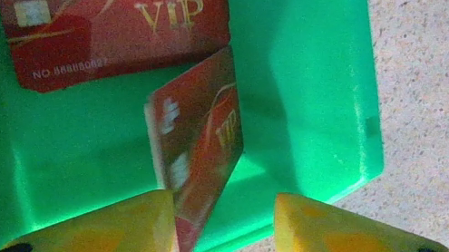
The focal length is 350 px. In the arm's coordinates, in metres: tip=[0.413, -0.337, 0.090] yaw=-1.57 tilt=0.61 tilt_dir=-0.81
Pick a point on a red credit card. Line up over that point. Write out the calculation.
Red credit card: at (200, 145)
Where the gripper would land: (193, 184)
Gap right in the picture ≈ 0.006 m
Gap up in the picture ≈ 0.010 m
Picture right, in the arm's axes = (cos(yaw), sin(yaw)) = (cos(-1.57), sin(-1.57)) = (0.001, -1.000)
Picture up, in the arm's axes = (-sin(yaw), cos(yaw)) = (1.000, 0.001)
Move = gap right · picture right + gap up · picture up = 0.006 · (0.001, -1.000) + 0.010 · (1.000, 0.001) = (0.010, -0.006) m
New position = tip + move = (0.413, -0.337) + (0.010, -0.006) = (0.423, -0.343) m
Length of the move = √(0.010² + (-0.006)²) = 0.012 m
Lined up before moving (within 0.02 m)? 0.012 < 0.02, so yes
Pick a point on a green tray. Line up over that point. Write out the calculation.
Green tray: at (309, 45)
Where the gripper would land: (193, 184)
Gap right in the picture ≈ 0.040 m
Gap up in the picture ≈ 0.045 m
Picture right, in the arm's axes = (cos(yaw), sin(yaw)) = (cos(-1.57), sin(-1.57)) = (0.001, -1.000)
Picture up, in the arm's axes = (-sin(yaw), cos(yaw)) = (1.000, 0.001)
Move = gap right · picture right + gap up · picture up = 0.040 · (0.001, -1.000) + 0.045 · (1.000, 0.001) = (0.045, -0.040) m
New position = tip + move = (0.413, -0.337) + (0.045, -0.040) = (0.458, -0.377) m
Length of the move = √(0.045² + (-0.040)²) = 0.060 m
Lined up before moving (within 0.02 m)? 0.060 ≥ 0.02, so no
